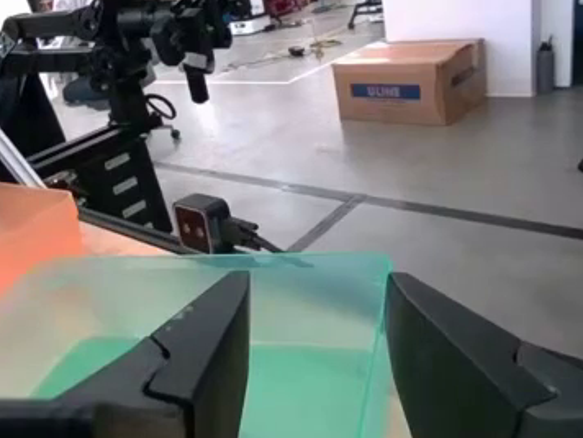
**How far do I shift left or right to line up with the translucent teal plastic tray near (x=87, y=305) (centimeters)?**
left by 15.6 cm

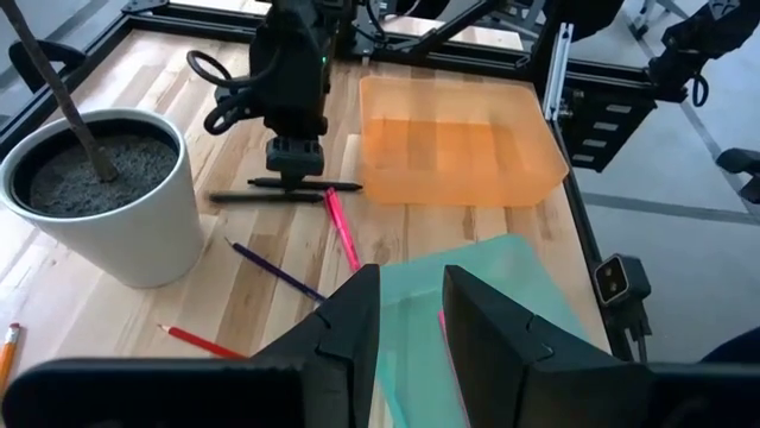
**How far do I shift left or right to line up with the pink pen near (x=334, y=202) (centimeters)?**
left by 7.1 cm

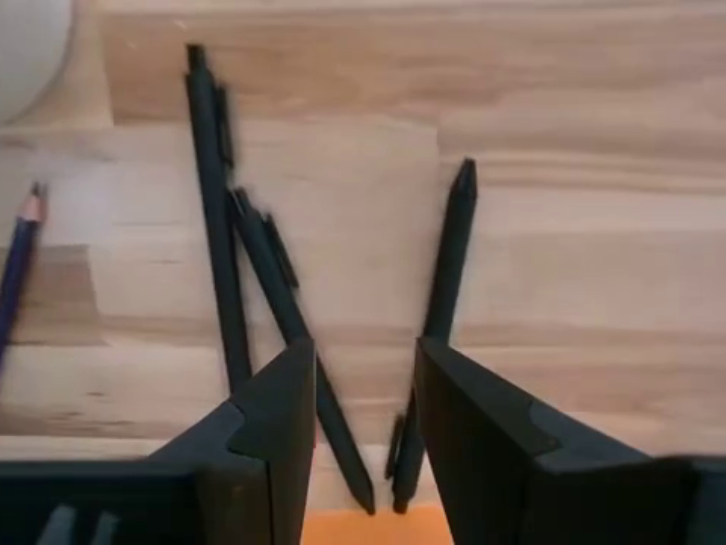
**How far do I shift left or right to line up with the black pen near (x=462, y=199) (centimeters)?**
right by 3.8 cm

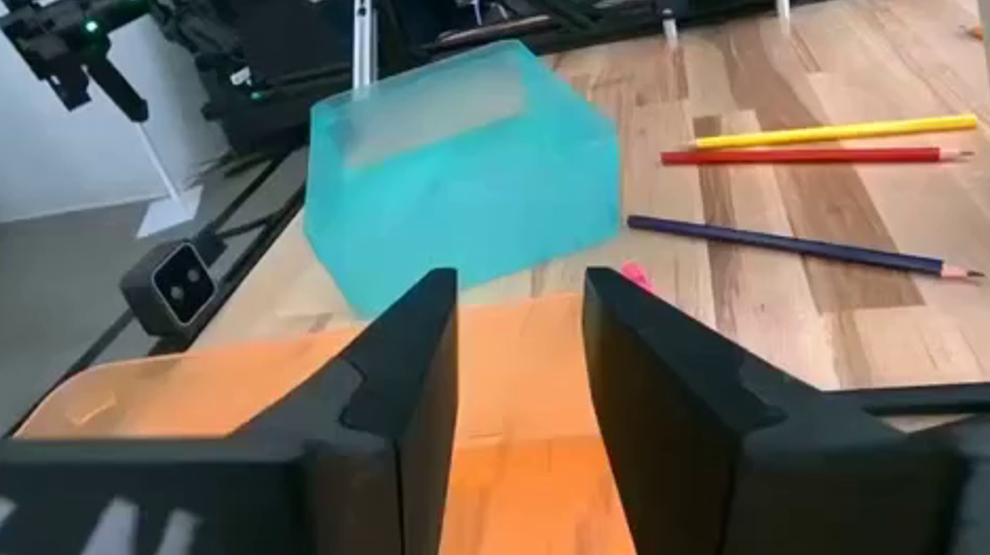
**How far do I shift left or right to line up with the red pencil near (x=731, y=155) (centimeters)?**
right by 16.5 cm

